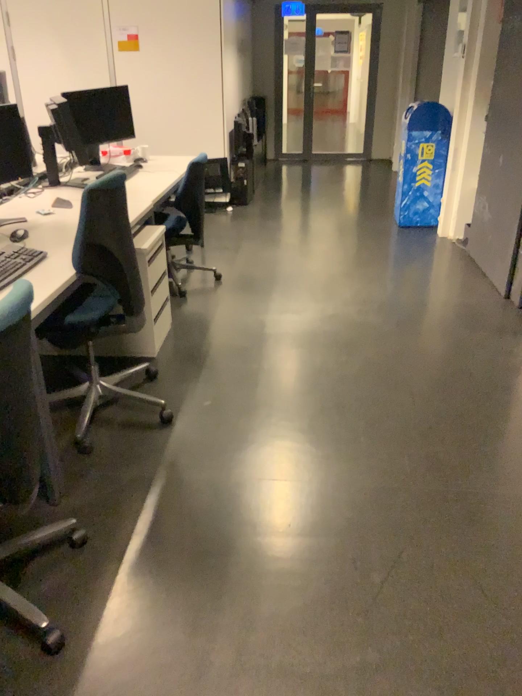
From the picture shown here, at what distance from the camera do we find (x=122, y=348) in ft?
10.00

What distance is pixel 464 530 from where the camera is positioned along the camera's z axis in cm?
198

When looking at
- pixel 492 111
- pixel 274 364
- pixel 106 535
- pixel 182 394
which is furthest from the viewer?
pixel 492 111

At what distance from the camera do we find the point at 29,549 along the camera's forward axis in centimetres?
179

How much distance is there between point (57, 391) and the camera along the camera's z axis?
8.86 feet

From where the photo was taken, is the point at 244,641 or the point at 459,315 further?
the point at 459,315

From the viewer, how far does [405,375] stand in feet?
9.70

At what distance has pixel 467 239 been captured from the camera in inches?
184

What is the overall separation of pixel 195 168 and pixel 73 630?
3022mm

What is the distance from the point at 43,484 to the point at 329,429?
1.20m

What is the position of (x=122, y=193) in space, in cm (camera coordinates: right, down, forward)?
(-53, -56, 223)

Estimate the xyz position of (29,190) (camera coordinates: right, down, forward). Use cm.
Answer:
(-134, -87, 339)

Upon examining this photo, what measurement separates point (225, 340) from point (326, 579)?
1.75 meters

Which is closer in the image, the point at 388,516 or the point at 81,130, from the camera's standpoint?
the point at 388,516

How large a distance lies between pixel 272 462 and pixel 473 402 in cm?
105

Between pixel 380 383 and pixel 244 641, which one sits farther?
pixel 380 383

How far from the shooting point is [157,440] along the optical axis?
8.11 feet

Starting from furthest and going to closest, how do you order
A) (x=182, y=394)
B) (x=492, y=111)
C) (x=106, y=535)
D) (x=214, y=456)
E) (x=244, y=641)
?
(x=492, y=111), (x=182, y=394), (x=214, y=456), (x=106, y=535), (x=244, y=641)

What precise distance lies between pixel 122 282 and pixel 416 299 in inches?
88.0

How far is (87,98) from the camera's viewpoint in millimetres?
3930

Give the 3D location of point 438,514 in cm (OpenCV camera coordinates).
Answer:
(63, 61, 205)

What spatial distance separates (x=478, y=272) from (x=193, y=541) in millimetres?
3231

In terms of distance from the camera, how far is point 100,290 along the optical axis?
7.66ft
